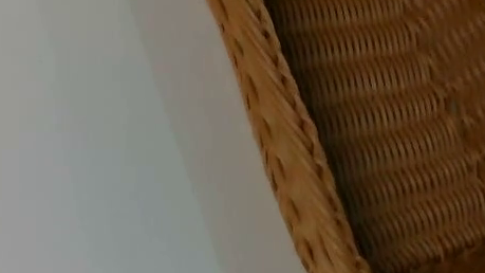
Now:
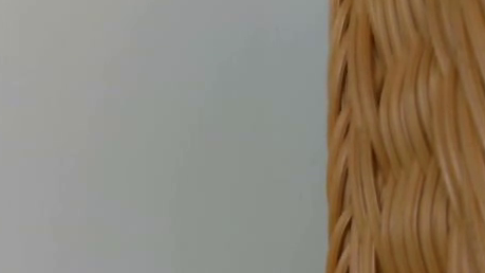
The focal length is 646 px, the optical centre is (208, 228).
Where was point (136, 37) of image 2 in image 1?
out of view
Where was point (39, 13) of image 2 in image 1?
out of view
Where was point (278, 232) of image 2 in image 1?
out of view
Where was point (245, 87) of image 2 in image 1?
out of view
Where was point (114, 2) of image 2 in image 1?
out of view
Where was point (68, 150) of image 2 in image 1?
out of view
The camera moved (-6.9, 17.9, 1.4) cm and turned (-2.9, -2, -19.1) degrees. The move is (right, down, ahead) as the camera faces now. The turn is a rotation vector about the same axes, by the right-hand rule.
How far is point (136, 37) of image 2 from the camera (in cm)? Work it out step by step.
Same point in image 1: out of view, so can't triangulate
Depth by eye ≈ 26.5 cm
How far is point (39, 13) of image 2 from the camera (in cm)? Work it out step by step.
Same point in image 1: out of view, so can't triangulate
Depth by eye ≈ 25.0 cm
